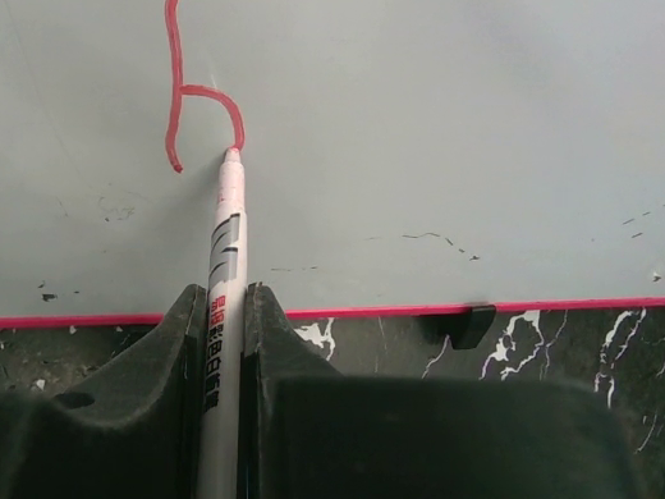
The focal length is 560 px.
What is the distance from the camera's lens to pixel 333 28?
0.533ft

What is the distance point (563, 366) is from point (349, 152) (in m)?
0.206

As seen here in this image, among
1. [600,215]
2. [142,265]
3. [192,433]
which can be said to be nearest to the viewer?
[192,433]

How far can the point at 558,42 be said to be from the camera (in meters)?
0.186

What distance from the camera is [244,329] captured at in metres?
0.129

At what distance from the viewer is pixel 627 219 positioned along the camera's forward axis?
25.7cm

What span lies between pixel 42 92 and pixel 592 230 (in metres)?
0.226

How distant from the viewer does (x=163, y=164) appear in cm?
18.2

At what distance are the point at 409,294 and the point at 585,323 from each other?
0.430 feet

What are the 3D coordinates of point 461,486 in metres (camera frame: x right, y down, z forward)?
(0.007, 0.013, 0.031)

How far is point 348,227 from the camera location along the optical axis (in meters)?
0.226

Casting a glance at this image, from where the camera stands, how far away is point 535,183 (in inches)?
9.01

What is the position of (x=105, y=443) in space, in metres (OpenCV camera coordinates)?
(-0.018, 0.016, 0.043)

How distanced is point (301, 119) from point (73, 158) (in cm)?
7.6

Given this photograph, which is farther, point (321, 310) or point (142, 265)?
point (321, 310)

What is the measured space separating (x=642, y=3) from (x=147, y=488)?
0.198m

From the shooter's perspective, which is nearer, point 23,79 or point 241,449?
point 241,449

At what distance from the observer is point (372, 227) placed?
0.752ft

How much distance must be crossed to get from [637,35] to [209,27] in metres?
0.139

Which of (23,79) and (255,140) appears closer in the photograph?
(23,79)

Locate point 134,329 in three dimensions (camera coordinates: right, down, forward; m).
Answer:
(-0.095, 0.038, 0.257)

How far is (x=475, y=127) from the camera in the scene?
20.5 centimetres

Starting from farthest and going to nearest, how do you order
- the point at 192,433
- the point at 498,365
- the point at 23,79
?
the point at 498,365 → the point at 23,79 → the point at 192,433
